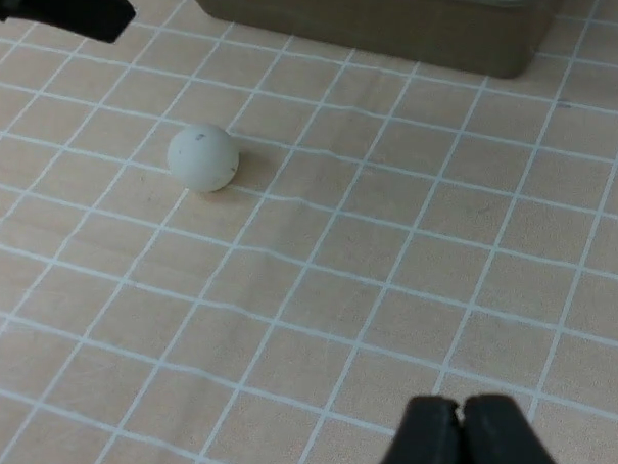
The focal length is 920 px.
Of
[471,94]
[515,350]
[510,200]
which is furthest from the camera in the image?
[471,94]

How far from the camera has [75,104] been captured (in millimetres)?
662

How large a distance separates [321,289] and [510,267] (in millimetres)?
102

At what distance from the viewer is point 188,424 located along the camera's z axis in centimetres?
47.1

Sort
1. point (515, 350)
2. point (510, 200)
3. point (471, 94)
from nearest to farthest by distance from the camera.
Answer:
1. point (515, 350)
2. point (510, 200)
3. point (471, 94)

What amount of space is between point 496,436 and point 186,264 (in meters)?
0.451

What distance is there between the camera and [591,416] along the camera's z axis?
0.413 metres

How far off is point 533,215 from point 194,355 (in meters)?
0.197

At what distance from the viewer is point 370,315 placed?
0.481 meters

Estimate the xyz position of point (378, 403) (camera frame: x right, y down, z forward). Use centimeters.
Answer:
(3.3, 8.3, 44.7)

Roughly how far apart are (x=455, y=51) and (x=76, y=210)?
0.254 metres

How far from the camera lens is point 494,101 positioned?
22.11 inches

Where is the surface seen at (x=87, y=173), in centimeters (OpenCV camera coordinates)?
(-14.0, -3.8, 61.6)

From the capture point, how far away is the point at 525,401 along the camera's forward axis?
0.427 m

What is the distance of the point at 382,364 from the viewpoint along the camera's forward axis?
1.510 ft

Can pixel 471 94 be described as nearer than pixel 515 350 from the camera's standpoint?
No

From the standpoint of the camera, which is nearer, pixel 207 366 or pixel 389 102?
pixel 207 366

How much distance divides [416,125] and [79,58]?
271 mm

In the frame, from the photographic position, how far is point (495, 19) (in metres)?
0.520

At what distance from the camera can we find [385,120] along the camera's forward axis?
22.61 inches

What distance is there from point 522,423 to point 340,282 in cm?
40.0

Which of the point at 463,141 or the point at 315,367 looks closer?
the point at 315,367

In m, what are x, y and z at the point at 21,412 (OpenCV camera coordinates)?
(-0.147, 0.093, 0.506)
